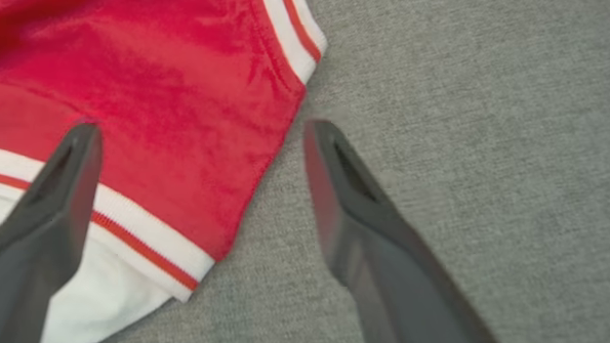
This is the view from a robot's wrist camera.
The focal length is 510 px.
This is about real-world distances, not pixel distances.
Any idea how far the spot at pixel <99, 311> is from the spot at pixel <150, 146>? 0.056m.
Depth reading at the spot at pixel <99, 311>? 0.156m.
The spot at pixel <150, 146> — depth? 0.171m.
